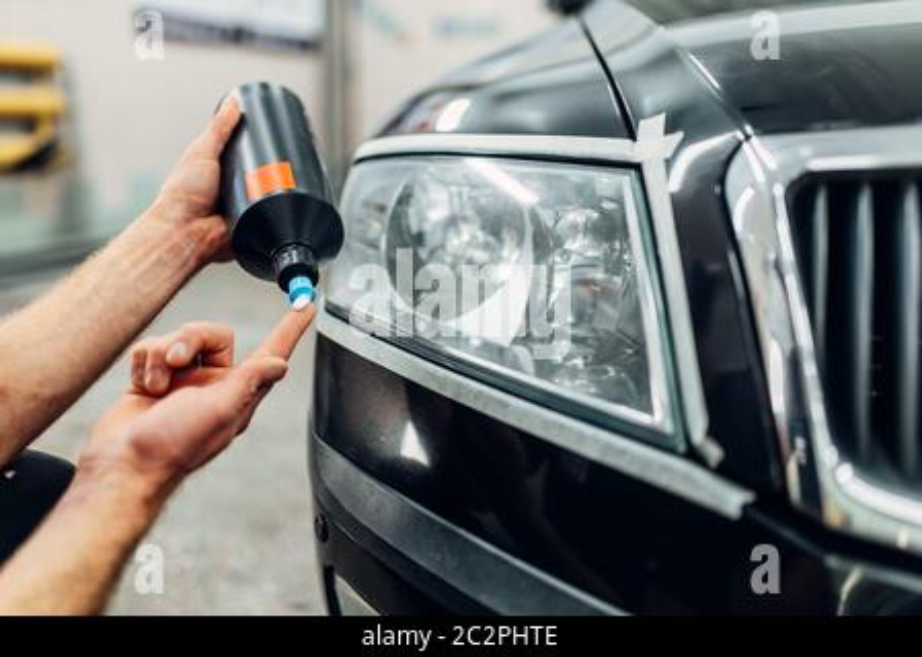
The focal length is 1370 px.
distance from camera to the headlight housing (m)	1.48
